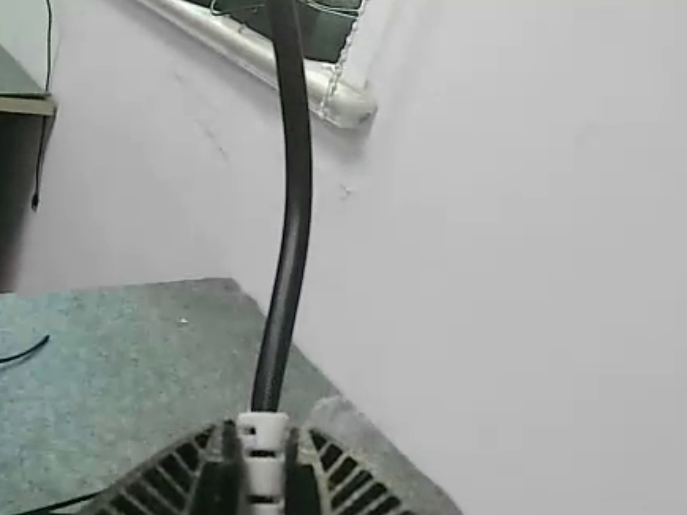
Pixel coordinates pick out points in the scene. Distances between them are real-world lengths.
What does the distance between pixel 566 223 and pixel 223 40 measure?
0.408m

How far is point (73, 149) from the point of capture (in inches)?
42.43

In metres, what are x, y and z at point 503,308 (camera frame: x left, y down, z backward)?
(-0.125, 0.041, -0.565)

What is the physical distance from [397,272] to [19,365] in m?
0.332

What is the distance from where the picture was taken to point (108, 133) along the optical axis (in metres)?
0.993

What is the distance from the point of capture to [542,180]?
1.754ft

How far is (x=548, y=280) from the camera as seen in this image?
21.06 inches

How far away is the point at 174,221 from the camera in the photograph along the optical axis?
891 millimetres

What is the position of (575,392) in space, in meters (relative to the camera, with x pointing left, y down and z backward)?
(-0.169, 0.099, -0.525)

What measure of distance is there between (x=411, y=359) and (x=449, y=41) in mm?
268

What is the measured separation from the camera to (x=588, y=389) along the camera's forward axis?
1.697 ft

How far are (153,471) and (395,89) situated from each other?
0.553 m

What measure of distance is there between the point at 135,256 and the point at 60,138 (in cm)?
27.2

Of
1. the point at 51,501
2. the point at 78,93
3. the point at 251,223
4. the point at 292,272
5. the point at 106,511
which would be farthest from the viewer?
the point at 78,93

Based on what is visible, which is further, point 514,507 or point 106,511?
point 514,507

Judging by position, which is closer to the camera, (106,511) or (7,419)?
(106,511)

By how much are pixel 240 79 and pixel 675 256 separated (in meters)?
0.480

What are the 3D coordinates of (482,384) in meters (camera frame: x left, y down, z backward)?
(-0.113, 0.104, -0.583)

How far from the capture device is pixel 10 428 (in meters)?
0.520

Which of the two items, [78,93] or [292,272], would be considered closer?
[292,272]

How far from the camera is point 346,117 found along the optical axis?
642 millimetres

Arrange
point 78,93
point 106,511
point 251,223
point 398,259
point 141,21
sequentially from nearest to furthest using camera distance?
point 106,511 → point 398,259 → point 251,223 → point 141,21 → point 78,93

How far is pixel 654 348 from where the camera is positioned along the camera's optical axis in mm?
483
